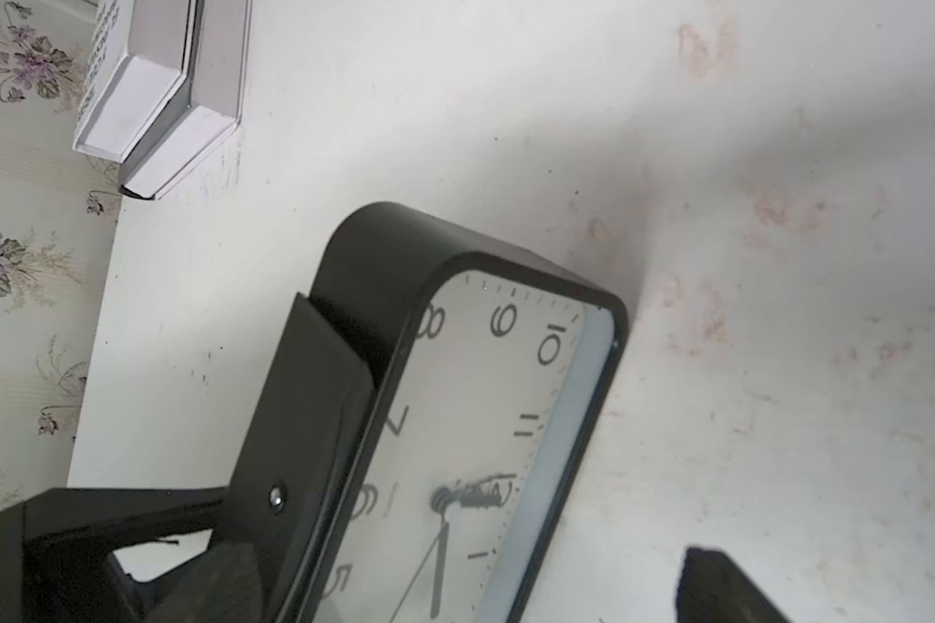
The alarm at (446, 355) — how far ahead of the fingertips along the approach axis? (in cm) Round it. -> 7 cm.
